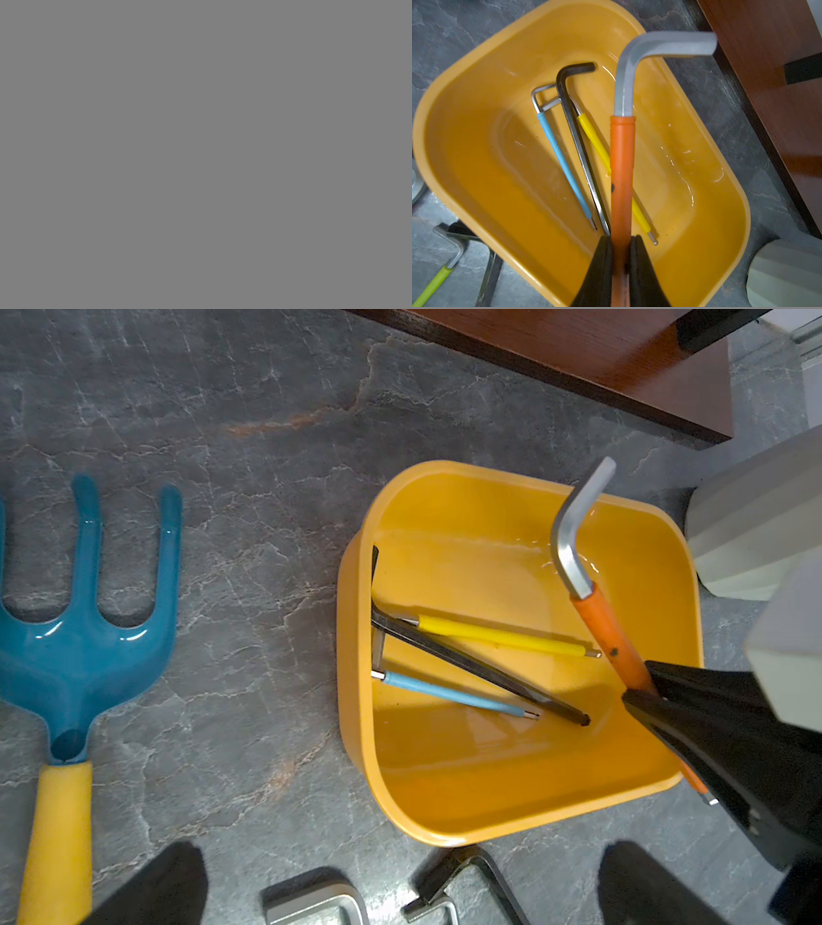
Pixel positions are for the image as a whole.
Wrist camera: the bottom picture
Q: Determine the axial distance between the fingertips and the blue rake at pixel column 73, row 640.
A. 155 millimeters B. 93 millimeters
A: B
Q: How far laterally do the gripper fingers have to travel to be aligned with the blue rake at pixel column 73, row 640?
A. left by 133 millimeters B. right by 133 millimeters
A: A
